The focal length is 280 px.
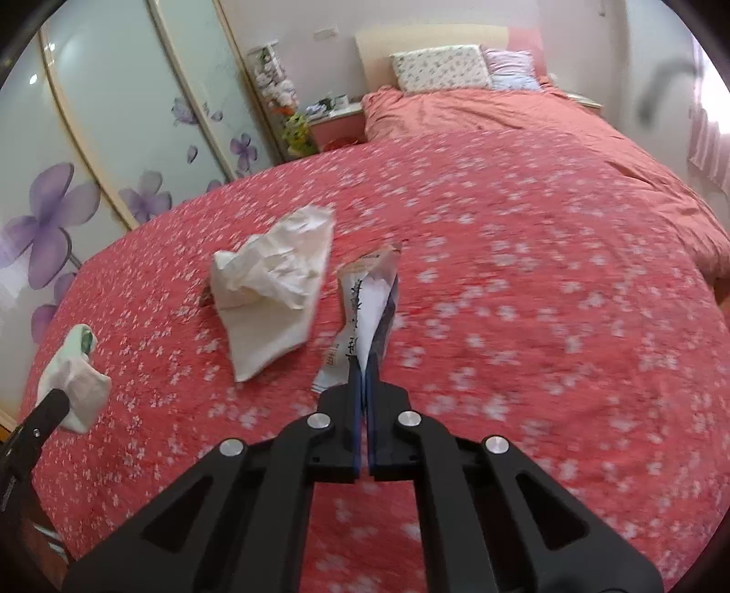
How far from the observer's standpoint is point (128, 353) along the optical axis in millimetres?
203

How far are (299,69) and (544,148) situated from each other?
2205mm

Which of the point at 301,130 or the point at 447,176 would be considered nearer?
the point at 447,176

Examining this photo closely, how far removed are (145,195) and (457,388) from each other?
1.30 meters

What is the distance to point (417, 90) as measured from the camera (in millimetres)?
1483

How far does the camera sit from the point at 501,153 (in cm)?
26.8

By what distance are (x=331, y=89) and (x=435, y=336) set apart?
7.670 feet

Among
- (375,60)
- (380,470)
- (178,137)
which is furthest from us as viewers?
(375,60)

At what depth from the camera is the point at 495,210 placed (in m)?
0.20

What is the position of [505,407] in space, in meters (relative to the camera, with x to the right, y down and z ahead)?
(0.068, 0.052, 0.114)

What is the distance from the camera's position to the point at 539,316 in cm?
13.8

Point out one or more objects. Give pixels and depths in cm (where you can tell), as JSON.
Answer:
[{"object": "cloth", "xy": [73, 383]}, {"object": "crumpled white tissue", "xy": [274, 291], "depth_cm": 15.2}, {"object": "silver snack wrapper", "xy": [369, 301], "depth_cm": 12.7}]

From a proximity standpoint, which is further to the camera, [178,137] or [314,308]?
[178,137]

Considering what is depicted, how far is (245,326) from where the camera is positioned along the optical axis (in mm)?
167

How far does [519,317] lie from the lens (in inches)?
5.59

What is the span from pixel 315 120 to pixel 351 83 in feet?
1.59

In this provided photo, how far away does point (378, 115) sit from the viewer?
1.36 m

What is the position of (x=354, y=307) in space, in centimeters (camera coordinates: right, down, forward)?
(-0.4, 0.4, 12.8)
